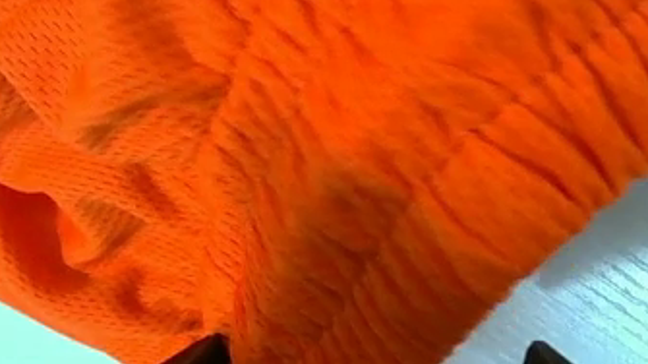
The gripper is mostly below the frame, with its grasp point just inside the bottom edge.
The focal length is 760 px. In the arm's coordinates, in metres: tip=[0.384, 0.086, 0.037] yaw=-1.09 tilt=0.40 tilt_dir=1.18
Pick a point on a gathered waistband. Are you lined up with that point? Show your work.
Gathered waistband: pixel (540, 51)
Spot straight below the gripper: (372, 355)
Offset right in the picture ~ 0.028 m
Offset up in the picture ~ 0.067 m
Picture right, in the arm's axes = (cos(yaw), sin(yaw)) = (cos(-1.09), sin(-1.09)) = (0.462, -0.887)
Picture up, in the arm's axes = (-sin(yaw), cos(yaw)) = (0.887, 0.462)
Move = offset right * picture right + offset up * picture up = 0.028 * (0.462, -0.887) + 0.067 * (0.887, 0.462) = (0.072, 0.006) m
Goal = tip + move = (0.384, 0.086) + (0.072, 0.006) = (0.456, 0.092) m
Distance to move = sqrt(0.072**2 + 0.006**2) = 0.072 m
Lined up (within 0.02 m)? 0.072 >= 0.02, so no
